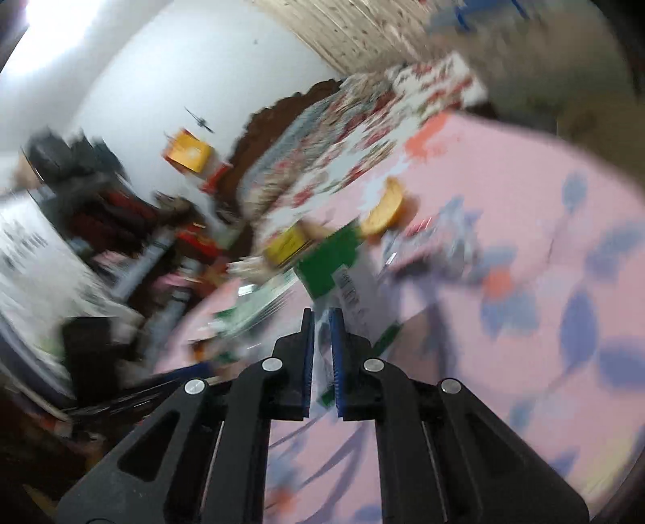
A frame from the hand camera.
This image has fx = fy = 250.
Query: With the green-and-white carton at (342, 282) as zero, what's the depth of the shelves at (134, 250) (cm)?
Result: around 143.2 centimetres
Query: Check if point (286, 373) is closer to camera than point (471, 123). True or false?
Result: true
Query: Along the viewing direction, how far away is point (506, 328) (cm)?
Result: around 11.4 centimetres
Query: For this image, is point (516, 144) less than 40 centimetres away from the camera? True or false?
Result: true
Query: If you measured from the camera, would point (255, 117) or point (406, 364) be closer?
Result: point (406, 364)
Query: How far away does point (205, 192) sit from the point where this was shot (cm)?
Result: around 225.3 centimetres
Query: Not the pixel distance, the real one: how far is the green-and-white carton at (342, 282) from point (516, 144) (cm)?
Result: around 24.9 centimetres
